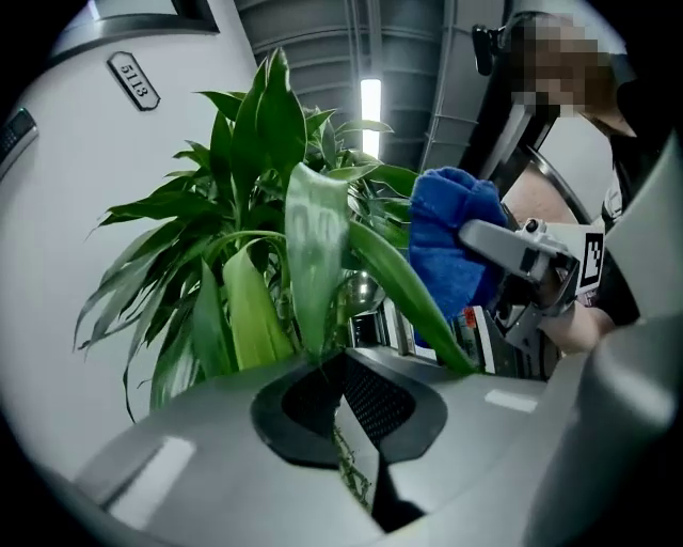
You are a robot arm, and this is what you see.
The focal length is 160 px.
Q1. Going by depth from the camera, is the cloth @ (448,247) the nearer one relative to the spot at (372,145)?
A1. yes

Q2. Camera distance of the spot at (439,245)? A rough figure will do. Reply in plain English.
A2. Relative to the camera, the spot at (439,245) sits at a depth of 5 inches.

Q3. Depth-wise, how much farther is the spot at (399,126) than the spot at (438,254)? A rough figure will do. Reply in plain English.
A3. Relative to the spot at (438,254), the spot at (399,126) is further back by 56 inches.

Q4. Estimate how far from the lens the spot at (487,290) is. A rough figure will do. Reply in plain English.
A4. Along the camera's viewing axis, the spot at (487,290) is 5 inches out.

Q5. How far does the spot at (487,290) sit from the spot at (414,243)? A rough figure will do. Reply in plain English.
A5. A string stretched from the spot at (414,243) to the spot at (487,290) would measure 3 inches.

